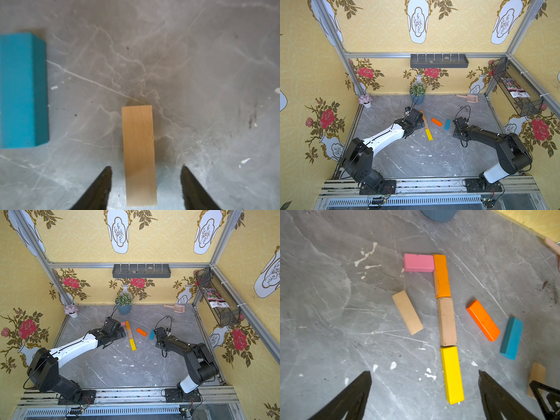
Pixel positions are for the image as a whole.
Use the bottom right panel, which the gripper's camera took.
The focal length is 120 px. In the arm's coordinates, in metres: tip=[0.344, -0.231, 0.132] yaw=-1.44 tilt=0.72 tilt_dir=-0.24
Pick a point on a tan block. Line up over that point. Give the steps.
Tan block: at (447, 321)
Going straight down, the gripper lands at: (401, 354)
Error right in the image ≈ 0.084 m
Error up in the image ≈ 0.058 m
Image right, in the arm's axes = (cos(yaw), sin(yaw)) = (cos(-1.44), sin(-1.44)) = (0.130, -0.991)
Image up, in the arm's axes = (-sin(yaw), cos(yaw)) = (0.991, 0.130)
Move = error right × image right + error up × image up = 0.084 × (0.130, -0.991) + 0.058 × (0.991, 0.130) = (0.068, -0.076) m
New position = tip + move = (0.344, -0.231) + (0.068, -0.076) = (0.412, -0.307) m
Distance to move = √(0.068² + (-0.076)²) = 0.102 m
Lined up before moving (within 0.02 m)? 0.102 ≥ 0.02, so no
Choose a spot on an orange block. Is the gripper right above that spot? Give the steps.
Orange block: at (442, 276)
Going straight down, the gripper lands at: (401, 354)
Error right in the image ≈ 0.078 m
Error up in the image ≈ 0.145 m
Image right, in the arm's axes = (cos(yaw), sin(yaw)) = (cos(-1.44), sin(-1.44)) = (0.130, -0.991)
Image up, in the arm's axes = (-sin(yaw), cos(yaw)) = (0.991, 0.130)
Move = error right × image right + error up × image up = 0.078 × (0.130, -0.991) + 0.145 × (0.991, 0.130) = (0.154, -0.058) m
New position = tip + move = (0.344, -0.231) + (0.154, -0.058) = (0.498, -0.289) m
Distance to move = √(0.154² + (-0.058)²) = 0.165 m
Lined up (within 0.02 m)? 0.165 ≥ 0.02, so no
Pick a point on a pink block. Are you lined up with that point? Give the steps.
Pink block: at (419, 262)
Going straight down, the gripper lands at: (401, 354)
Error right in the image ≈ 0.027 m
Error up in the image ≈ 0.165 m
Image right, in the arm's axes = (cos(yaw), sin(yaw)) = (cos(-1.44), sin(-1.44)) = (0.130, -0.991)
Image up, in the arm's axes = (-sin(yaw), cos(yaw)) = (0.991, 0.130)
Move = error right × image right + error up × image up = 0.027 × (0.130, -0.991) + 0.165 × (0.991, 0.130) = (0.167, -0.005) m
New position = tip + move = (0.344, -0.231) + (0.167, -0.005) = (0.511, -0.236) m
Distance to move = √(0.167² + (-0.005)²) = 0.167 m
Lined up (within 0.02 m)? 0.167 ≥ 0.02, so no
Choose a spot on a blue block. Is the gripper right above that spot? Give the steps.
Blue block: at (512, 338)
Going straight down, the gripper lands at: (401, 354)
Error right in the image ≈ 0.247 m
Error up in the image ≈ 0.026 m
Image right, in the arm's axes = (cos(yaw), sin(yaw)) = (cos(-1.44), sin(-1.44)) = (0.130, -0.991)
Image up, in the arm's axes = (-sin(yaw), cos(yaw)) = (0.991, 0.130)
Move = error right × image right + error up × image up = 0.247 × (0.130, -0.991) + 0.026 × (0.991, 0.130) = (0.058, -0.241) m
New position = tip + move = (0.344, -0.231) + (0.058, -0.241) = (0.402, -0.472) m
Distance to move = √(0.058² + (-0.241)²) = 0.248 m
Lined up (within 0.02 m)? 0.248 ≥ 0.02, so no
